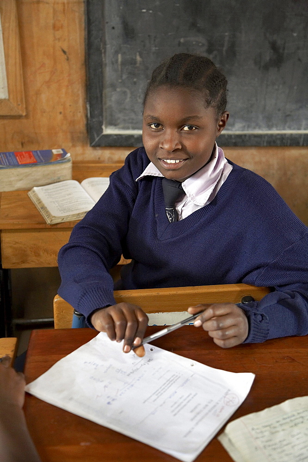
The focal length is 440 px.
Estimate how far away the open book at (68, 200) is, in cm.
179.4
